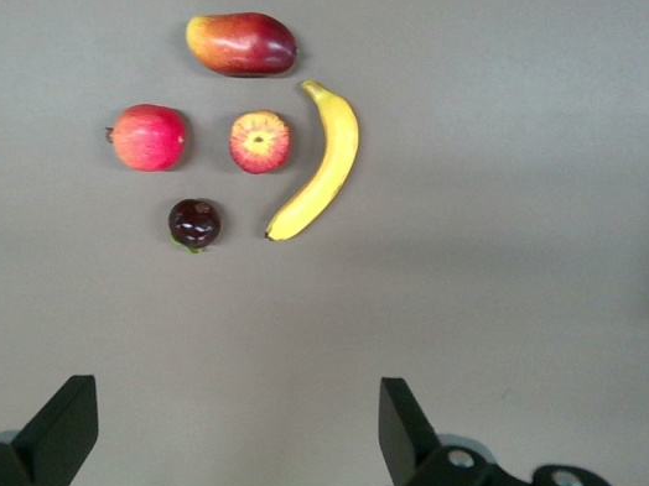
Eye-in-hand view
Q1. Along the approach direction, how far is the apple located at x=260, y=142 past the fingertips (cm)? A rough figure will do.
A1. 37 centimetres

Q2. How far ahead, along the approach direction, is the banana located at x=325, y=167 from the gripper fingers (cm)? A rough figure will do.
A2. 39 centimetres

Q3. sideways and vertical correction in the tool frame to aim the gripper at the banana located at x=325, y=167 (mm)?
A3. right: 75 millimetres, up: 89 millimetres

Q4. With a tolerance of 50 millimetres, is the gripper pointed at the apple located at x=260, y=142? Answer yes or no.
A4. no

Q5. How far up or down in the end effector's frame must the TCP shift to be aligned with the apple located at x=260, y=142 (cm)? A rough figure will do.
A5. up: 11 centimetres

